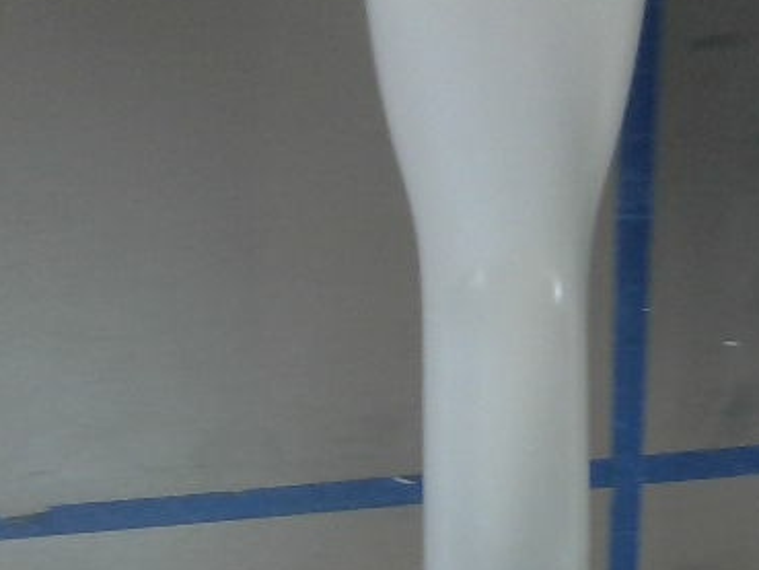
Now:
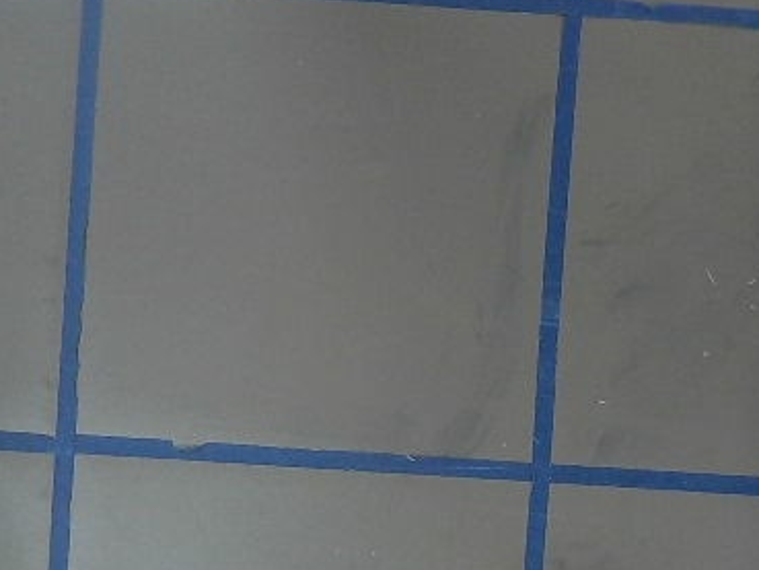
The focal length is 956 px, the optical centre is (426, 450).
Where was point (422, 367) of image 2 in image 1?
[402, 329]
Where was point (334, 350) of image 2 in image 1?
[236, 323]
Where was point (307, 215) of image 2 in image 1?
[126, 66]
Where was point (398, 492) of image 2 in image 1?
[390, 535]
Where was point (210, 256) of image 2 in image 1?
out of view
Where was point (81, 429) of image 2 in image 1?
out of view
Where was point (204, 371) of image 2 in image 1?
[12, 393]
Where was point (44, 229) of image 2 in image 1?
out of view
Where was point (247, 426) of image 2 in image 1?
[114, 472]
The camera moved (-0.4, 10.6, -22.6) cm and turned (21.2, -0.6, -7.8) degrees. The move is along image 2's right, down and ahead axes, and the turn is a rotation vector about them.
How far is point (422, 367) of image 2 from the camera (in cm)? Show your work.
Match in image 1: (402, 329)
Lens distortion: small
With the camera's turn undone = (402, 329) rotated by (-21.2, 0.6, 7.8) degrees = (404, 685)
Parallax in y = 685 − 367 = 318 px
Pixels from centre = 685 − 450 = 235 px
Depth = (focal length × move down − pixels from centre × move ahead) ÷ parallax = (956 × 10.6 − 235 × (-22.6)) ÷ 318 = (10133.6 − (-5311)) ÷ 318 = 15444.6 ÷ 318 = 48.6 cm
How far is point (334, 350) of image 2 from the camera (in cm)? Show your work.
Match in image 1: (236, 323)
Lens distortion: small
With the camera's turn undone = (236, 323) rotated by (-21.2, 0.6, 7.8) degrees = (238, 656)
Parallax in y = 656 − 350 = 306 px
Pixels from centre = 656 − 450 = 206 px
Depth = (focal length × move down − pixels from centre × move ahead) ÷ parallax = (956 × 10.6 − 206 × (-22.6)) ÷ 306 = (10133.6 − (-4655.6)) ÷ 306 = 14789.2 ÷ 306 = 48.3 cm
